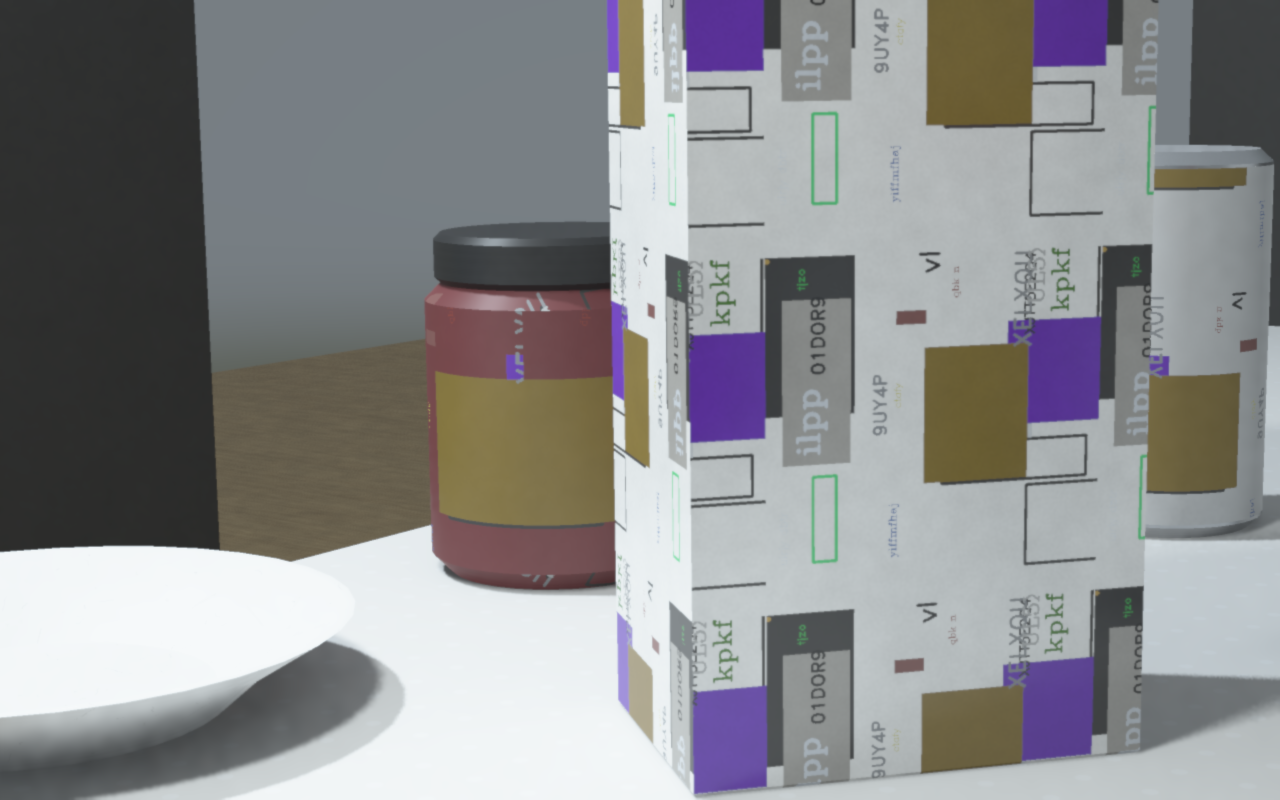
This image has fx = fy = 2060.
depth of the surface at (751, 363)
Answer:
Approximately 41.6 cm.
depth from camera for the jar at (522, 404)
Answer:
Estimated at 58.7 cm.
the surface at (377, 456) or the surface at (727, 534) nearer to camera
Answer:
Looks like the surface at (727, 534).
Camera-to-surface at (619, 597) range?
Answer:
I'd say 48.4 cm.
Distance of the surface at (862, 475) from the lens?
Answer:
Estimated at 42.5 cm.
